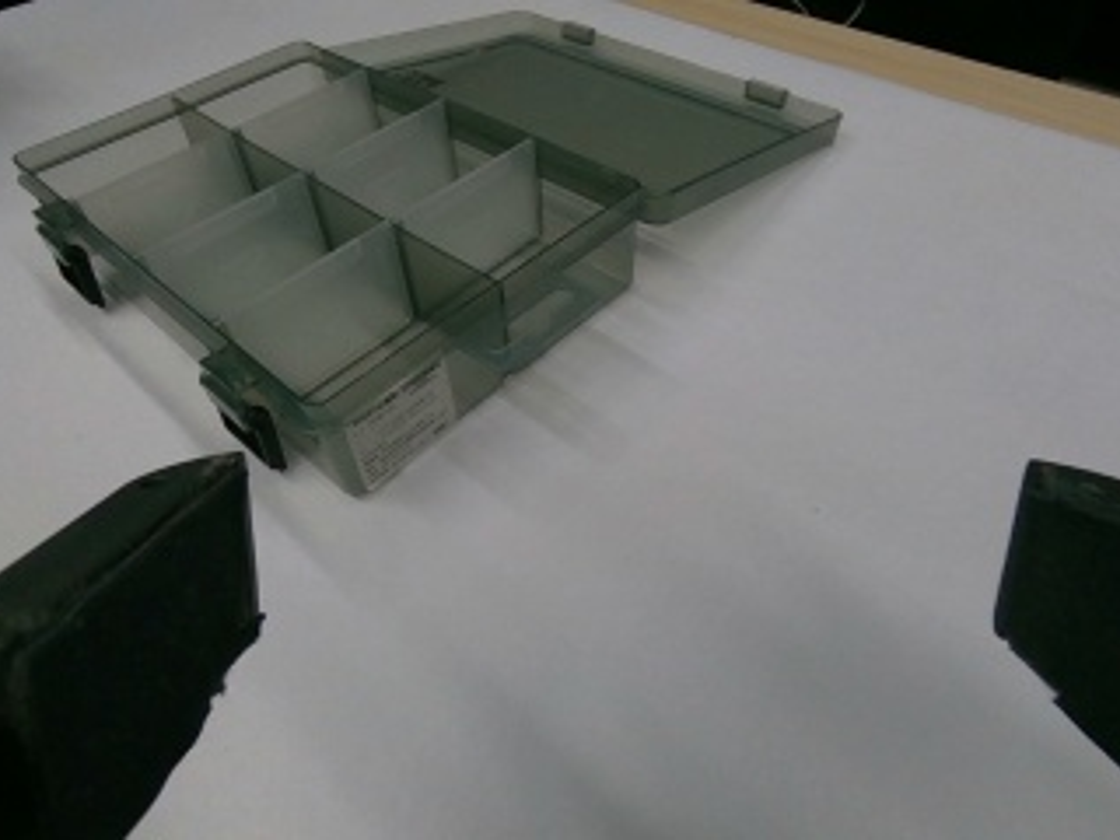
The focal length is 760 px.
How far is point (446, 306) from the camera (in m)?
0.245
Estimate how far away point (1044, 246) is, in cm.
27.5
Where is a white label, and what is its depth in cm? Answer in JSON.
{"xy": [411, 411], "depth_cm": 21.3}
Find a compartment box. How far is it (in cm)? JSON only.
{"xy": [351, 257], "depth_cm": 23.3}
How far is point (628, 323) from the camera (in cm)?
26.3
